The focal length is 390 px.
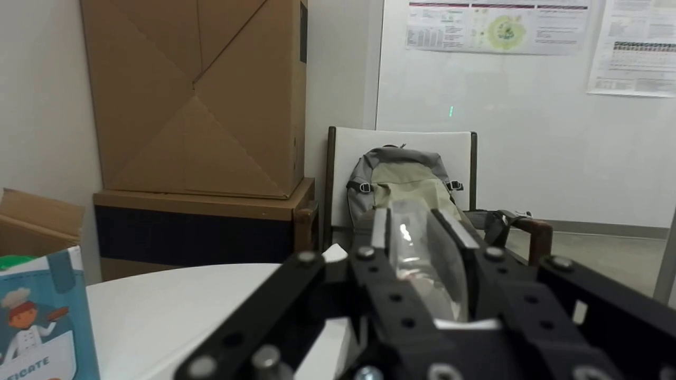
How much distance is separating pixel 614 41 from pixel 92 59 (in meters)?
2.21

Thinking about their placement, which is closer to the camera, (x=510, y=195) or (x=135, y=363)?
(x=135, y=363)

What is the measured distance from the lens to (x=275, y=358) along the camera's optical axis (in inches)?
3.45

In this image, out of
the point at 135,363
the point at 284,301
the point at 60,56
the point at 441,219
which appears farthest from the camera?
the point at 60,56

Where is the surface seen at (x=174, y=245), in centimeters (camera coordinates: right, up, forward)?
(-48.2, -16.4, 114.9)

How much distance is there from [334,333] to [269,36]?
84.9 centimetres

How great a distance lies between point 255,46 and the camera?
1072mm

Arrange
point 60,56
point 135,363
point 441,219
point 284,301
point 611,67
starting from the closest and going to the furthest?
point 284,301, point 441,219, point 135,363, point 60,56, point 611,67

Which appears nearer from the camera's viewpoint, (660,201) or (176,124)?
(176,124)

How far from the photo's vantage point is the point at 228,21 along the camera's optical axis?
1.07 metres

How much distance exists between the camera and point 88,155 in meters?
1.13

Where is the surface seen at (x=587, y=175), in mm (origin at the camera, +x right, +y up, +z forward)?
(1319, 80, 2051)

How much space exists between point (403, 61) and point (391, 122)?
295 millimetres

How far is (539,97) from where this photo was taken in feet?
6.36

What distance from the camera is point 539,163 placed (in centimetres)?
201.9

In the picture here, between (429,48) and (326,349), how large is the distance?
5.571ft

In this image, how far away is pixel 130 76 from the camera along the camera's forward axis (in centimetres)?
112.1

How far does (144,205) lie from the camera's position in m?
1.14

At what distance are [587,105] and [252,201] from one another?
1.78 metres

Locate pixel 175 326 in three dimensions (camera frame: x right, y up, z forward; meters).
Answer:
(-0.215, -0.180, 0.514)

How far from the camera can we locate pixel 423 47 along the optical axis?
185.7cm

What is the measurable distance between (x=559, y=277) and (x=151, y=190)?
124.3cm
